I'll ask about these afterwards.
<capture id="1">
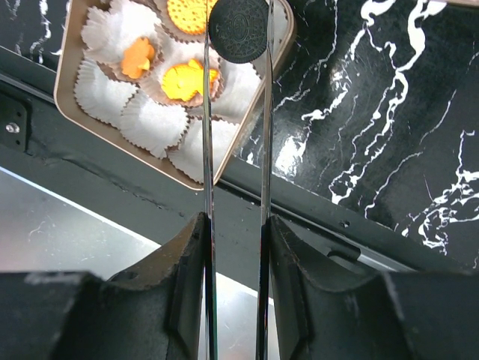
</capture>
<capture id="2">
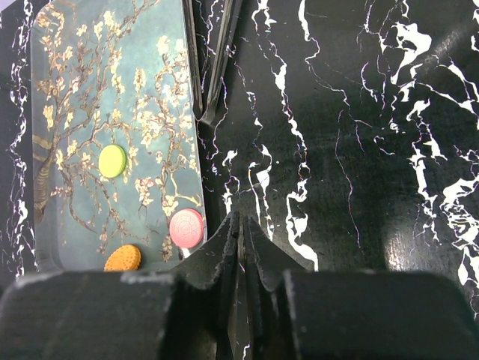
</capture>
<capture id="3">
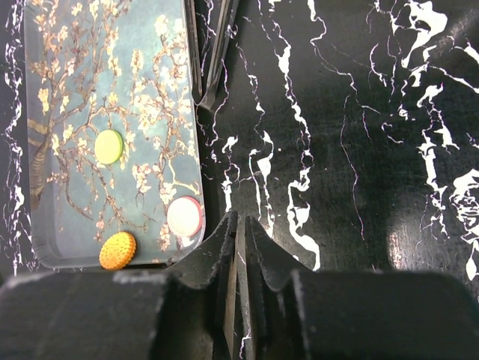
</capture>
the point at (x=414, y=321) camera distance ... 3 centimeters.
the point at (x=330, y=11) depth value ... 28 centimeters.
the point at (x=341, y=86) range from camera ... 27 centimeters.
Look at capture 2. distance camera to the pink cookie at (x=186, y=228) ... 34 centimeters.
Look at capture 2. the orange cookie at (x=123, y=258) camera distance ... 36 centimeters.
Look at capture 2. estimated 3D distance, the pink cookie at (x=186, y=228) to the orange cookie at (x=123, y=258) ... 9 centimeters.
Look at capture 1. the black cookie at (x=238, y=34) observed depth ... 19 centimeters.
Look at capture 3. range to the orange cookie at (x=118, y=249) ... 35 centimeters.
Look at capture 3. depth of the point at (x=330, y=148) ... 27 centimeters.
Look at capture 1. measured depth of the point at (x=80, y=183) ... 39 centimeters.
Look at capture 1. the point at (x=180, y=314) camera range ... 8 centimeters.
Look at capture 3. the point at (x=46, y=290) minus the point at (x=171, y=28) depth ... -32 centimeters.
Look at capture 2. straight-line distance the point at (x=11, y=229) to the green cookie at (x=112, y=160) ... 28 centimeters.
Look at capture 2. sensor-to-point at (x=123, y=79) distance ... 41 centimeters.
